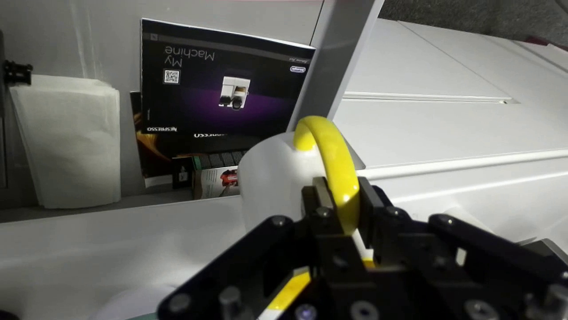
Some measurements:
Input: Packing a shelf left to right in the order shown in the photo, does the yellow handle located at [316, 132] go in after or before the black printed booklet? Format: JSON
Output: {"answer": "after"}
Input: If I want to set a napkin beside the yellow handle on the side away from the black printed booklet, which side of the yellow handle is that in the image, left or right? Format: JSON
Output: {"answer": "right"}
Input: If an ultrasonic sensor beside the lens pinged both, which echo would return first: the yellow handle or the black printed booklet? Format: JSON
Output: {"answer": "the yellow handle"}
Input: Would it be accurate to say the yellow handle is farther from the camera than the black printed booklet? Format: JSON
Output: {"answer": "no"}
